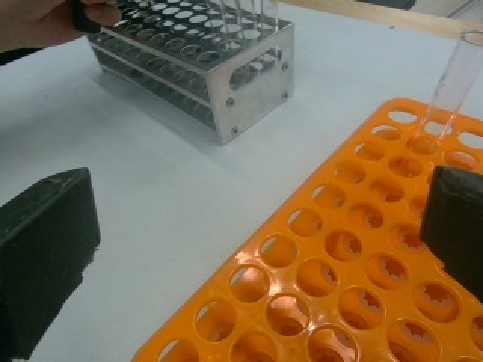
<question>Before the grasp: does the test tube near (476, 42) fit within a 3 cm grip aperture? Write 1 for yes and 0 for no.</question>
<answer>1</answer>
